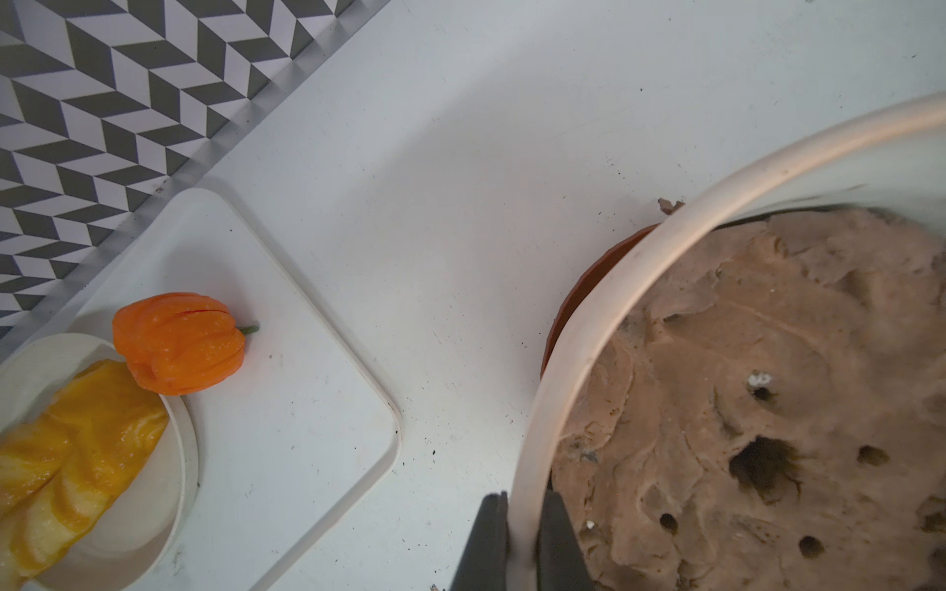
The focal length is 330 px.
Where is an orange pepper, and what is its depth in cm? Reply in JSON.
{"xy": [179, 347], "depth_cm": 20.9}
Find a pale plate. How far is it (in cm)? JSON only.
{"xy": [190, 461], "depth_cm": 25.3}
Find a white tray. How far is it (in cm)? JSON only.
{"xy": [297, 409], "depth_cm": 24.7}
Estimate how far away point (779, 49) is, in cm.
20.5
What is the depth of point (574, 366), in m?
0.079
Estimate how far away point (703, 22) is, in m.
0.211
